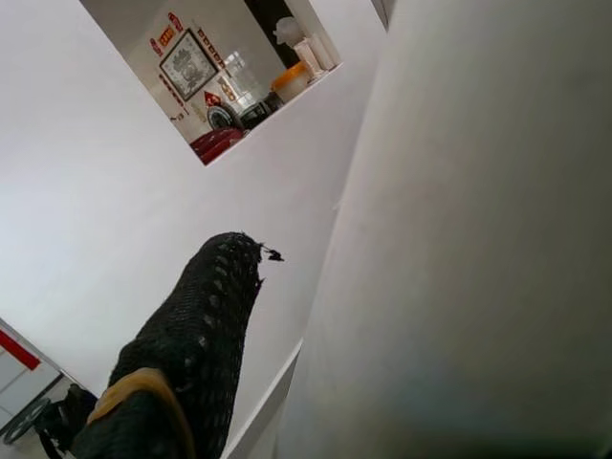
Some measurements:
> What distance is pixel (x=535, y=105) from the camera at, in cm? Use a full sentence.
From where the picture was taken, pixel (x=535, y=105) is about 8.9 cm away.
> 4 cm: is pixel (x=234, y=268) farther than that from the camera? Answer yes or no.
yes
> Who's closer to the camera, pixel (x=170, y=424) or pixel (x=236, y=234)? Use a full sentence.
Comparing how far pixel (x=170, y=424) and pixel (x=236, y=234) are from the camera, the nearer is pixel (x=170, y=424).
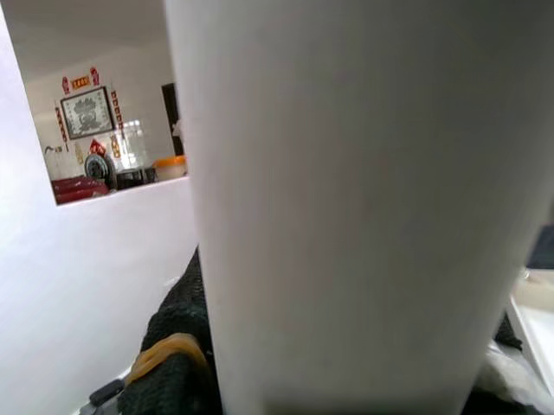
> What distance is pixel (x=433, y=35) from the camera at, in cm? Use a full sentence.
From where the picture was taken, pixel (x=433, y=35) is about 4.3 cm away.
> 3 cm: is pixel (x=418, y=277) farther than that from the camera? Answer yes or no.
yes
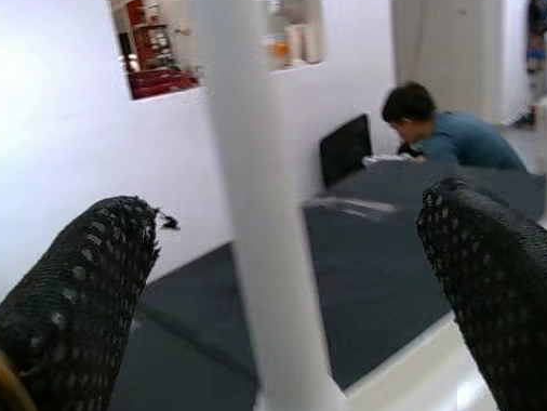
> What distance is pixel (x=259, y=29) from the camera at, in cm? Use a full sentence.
From where the picture was taken, pixel (x=259, y=29) is about 15.5 cm away.
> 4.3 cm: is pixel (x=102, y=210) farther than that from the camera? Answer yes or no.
yes
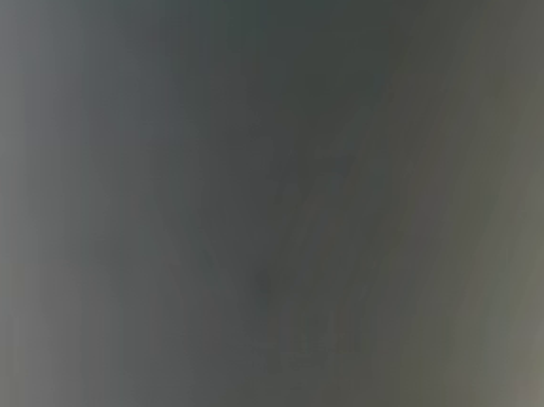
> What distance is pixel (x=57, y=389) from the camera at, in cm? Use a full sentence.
From where the picture was taken, pixel (x=57, y=389) is about 5.1 cm away.
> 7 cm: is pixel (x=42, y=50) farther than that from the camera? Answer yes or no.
no
